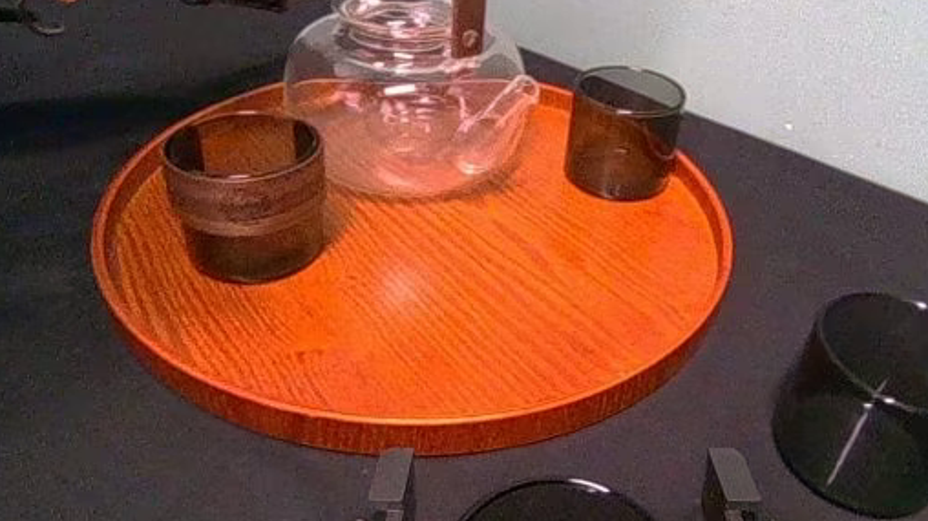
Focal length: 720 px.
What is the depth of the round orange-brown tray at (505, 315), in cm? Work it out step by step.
True size ≈ 29.3 cm
Edges: (113, 316), (732, 243)
Apparent size = √((732 − 113)² + (316 − 243)²) = 623 px
Depth = focal length × true size ÷ apparent size = 720 × 29.3 ÷ 623 = 33.9 cm
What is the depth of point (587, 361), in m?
0.32
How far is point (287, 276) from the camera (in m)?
0.35
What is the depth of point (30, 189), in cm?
39.3
